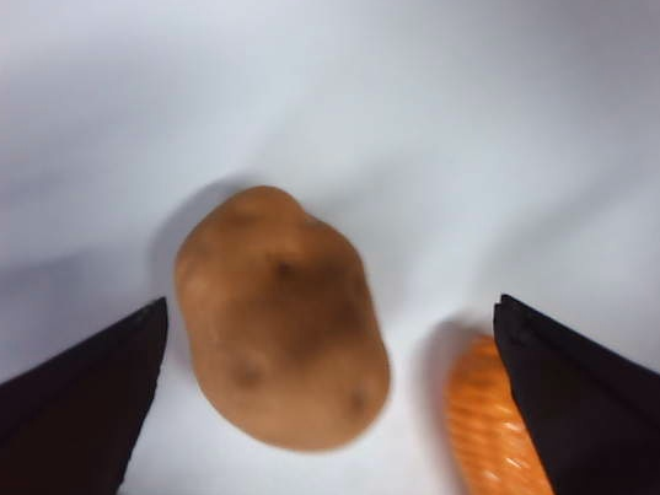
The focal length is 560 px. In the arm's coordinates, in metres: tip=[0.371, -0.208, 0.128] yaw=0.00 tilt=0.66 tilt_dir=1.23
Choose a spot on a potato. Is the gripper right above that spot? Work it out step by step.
Potato: pixel (283, 319)
Spot straight below the gripper: (303, 324)
Offset right in the image ≈ -0.006 m
Offset up in the image ≈ 0.002 m
Image right, in the arm's axes = (cos(yaw), sin(yaw)) = (cos(0.00), sin(0.00)) = (1.000, 0.000)
Image up, in the arm's axes = (-sin(yaw), cos(yaw)) = (0.000, 1.000)
Move = offset right · image right + offset up · image up = -0.006 · (1.000, 0.000) + 0.002 · (0.000, 1.000) = (-0.006, 0.002) m
Target = tip + move = (0.371, -0.208) + (-0.006, 0.002) = (0.365, -0.206) m
Length of the move = √((-0.006)² + 0.002²) = 0.006 m
Lined up (within 0.02 m)? 0.006 < 0.02, so yes
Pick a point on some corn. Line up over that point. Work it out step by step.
Corn: pixel (491, 431)
Spot straight below the gripper: (303, 324)
Offset right in the image ≈ 0.070 m
Offset up in the image ≈ -0.034 m
Image right, in the arm's axes = (cos(yaw), sin(yaw)) = (cos(0.00), sin(0.00)) = (1.000, 0.000)
Image up, in the arm's axes = (-sin(yaw), cos(yaw)) = (0.000, 1.000)
Move = offset right · image right + offset up · image up = 0.070 · (1.000, 0.000) + (-0.034) · (0.000, 1.000) = (0.070, -0.034) m
Target = tip + move = (0.371, -0.208) + (0.070, -0.034) = (0.441, -0.242) m
Length of the move = √(0.070² + (-0.034)²) = 0.078 m
Lined up before the move (within 0.02 m)? 0.078 ≥ 0.02, so no
